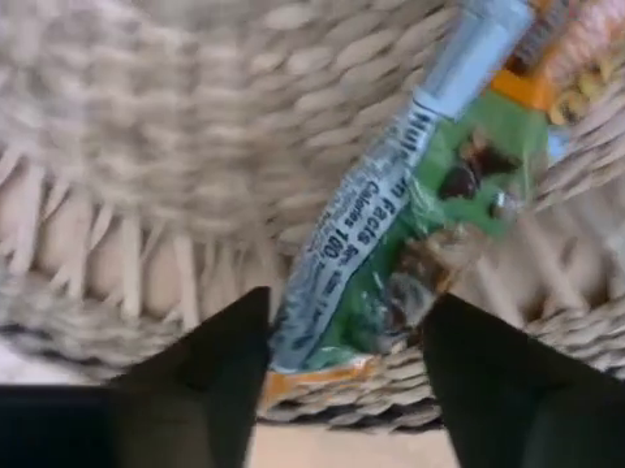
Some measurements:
The extra depth of the wicker tray seen at column 77, row 155 over the green-wrapped granola bar seen at column 404, row 241 is 1.1 inches.
The camera's distance to point column 241, row 90 comes out to 3.8 inches.
Looking through the camera, point column 123, row 35 is about 3.8 inches away.
In camera coordinates, point column 389, row 200 has a depth of 3.1 inches.
Of point column 379, row 113 and point column 136, row 342, the one in front from the camera's view is point column 379, row 113.
The distance between the lens and point column 513, row 302 is 4.3 inches.
Measured point to point, the wicker tray seen at column 77, row 155 and the green-wrapped granola bar seen at column 404, row 241 are 3.4 inches apart.
